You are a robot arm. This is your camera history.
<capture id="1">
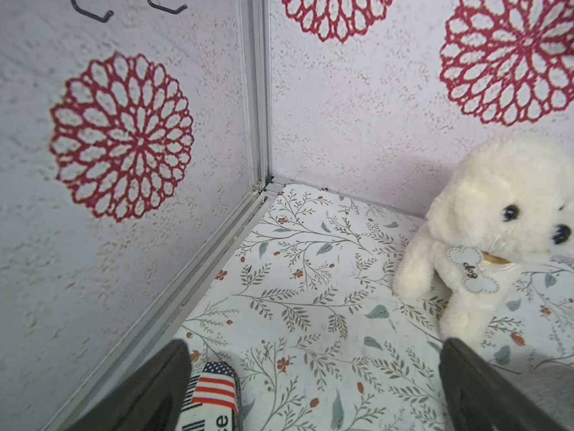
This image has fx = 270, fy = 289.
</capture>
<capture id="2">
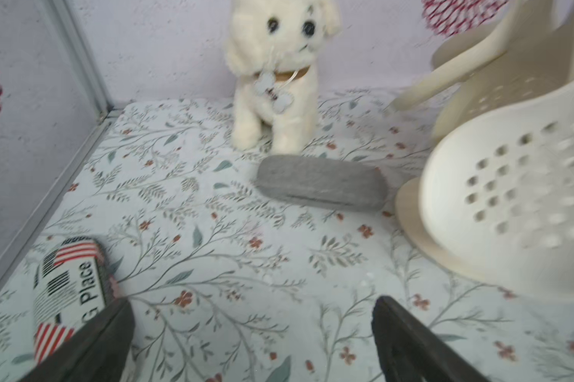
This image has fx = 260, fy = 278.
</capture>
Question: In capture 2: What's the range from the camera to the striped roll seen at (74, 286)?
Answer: 218 mm.

